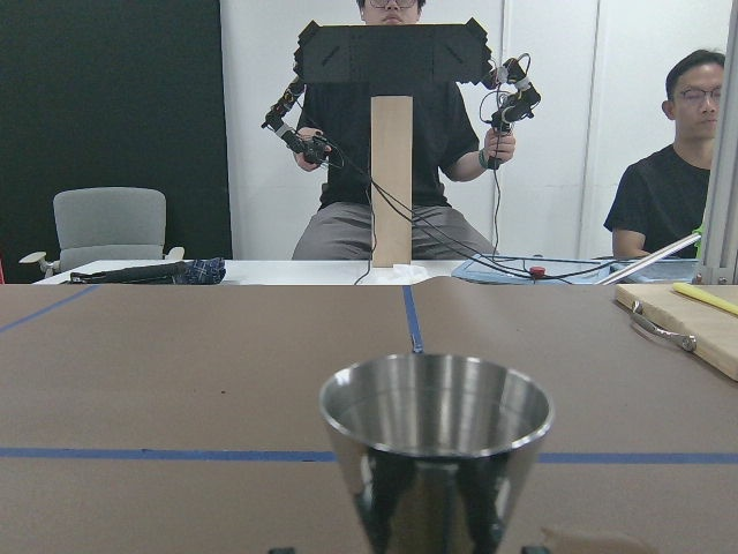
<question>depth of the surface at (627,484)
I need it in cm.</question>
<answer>Around 27.6 centimetres.</answer>
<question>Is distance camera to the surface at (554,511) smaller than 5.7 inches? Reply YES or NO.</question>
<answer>NO</answer>
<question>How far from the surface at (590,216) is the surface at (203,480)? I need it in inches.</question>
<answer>About 101.5 inches.</answer>
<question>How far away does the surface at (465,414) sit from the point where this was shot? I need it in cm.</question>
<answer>I'd say 13.3 centimetres.</answer>
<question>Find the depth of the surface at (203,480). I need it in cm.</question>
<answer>It's about 28.3 centimetres away.</answer>
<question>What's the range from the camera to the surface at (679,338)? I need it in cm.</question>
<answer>I'd estimate 46.0 centimetres.</answer>
